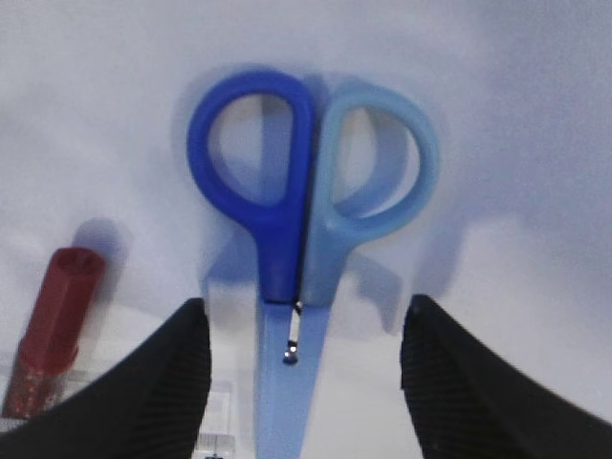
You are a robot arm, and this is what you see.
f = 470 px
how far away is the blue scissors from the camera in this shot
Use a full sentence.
The blue scissors lie at roughly 11.1 cm from the camera.
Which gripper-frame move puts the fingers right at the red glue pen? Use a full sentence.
From the current fingertip position, the red glue pen is reached by moving 6.4 cm left, 0.9 cm down and 0.6 cm back.
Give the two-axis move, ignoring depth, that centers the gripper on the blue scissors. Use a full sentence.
To aim the arm at the blue scissors, jog it 0.0 cm right and 2.2 cm up.
